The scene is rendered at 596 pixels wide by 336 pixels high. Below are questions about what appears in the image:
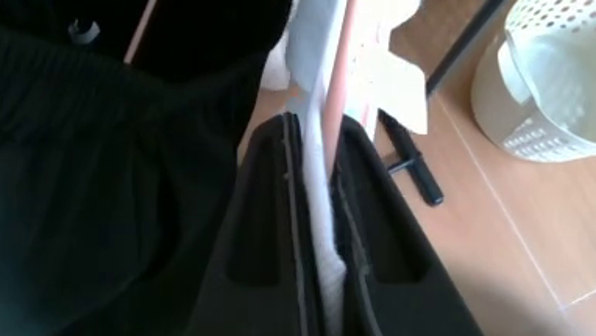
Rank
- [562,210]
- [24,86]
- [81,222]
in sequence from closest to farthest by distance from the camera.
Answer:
[24,86]
[81,222]
[562,210]

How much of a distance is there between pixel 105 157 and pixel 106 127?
0.02 meters

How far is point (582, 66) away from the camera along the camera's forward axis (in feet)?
4.18

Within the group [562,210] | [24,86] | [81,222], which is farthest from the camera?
[562,210]

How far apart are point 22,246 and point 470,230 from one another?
46.61 inches

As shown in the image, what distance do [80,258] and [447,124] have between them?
119.7 centimetres

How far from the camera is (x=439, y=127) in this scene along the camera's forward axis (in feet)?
4.28

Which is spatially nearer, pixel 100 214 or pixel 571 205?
pixel 100 214

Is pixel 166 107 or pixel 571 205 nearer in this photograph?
pixel 166 107

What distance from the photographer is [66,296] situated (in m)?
0.23

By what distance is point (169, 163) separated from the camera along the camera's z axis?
0.26 metres

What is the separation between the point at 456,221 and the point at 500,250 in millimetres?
121

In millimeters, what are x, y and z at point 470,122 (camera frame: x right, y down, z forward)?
(438, -117, 1314)

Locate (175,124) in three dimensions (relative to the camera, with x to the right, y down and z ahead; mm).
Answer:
(-60, -22, 244)

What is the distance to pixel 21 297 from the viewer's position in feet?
0.70

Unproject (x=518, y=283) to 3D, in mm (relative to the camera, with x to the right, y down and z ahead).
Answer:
(519, 271, 1227)

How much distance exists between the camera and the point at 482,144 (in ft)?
4.26

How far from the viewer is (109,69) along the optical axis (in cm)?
18.7

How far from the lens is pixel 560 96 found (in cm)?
127.3

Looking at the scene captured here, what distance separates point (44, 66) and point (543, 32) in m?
1.35

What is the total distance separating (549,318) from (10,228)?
1274 millimetres

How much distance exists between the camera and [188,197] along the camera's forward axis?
0.905 feet
